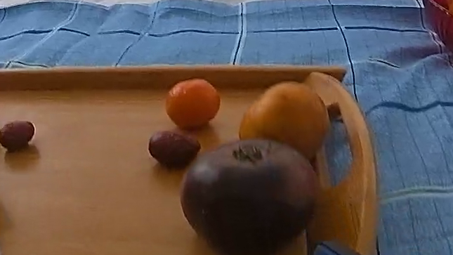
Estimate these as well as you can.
Q1. Which way should the gripper drift, right or left, to steer clear of the tan wooden tray at (95, 239)?
A1. right

Q2. Turning the picture 90 degrees anticlockwise into portrait, which half would hold the tan wooden tray at (95, 239), the bottom or top?
A2. bottom

